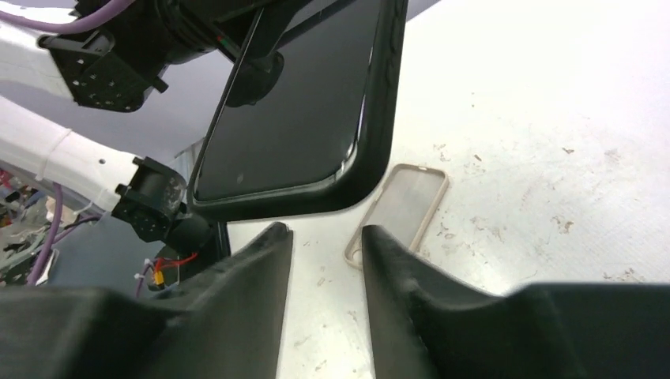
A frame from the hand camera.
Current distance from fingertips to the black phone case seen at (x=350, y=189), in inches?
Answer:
2.9 inches.
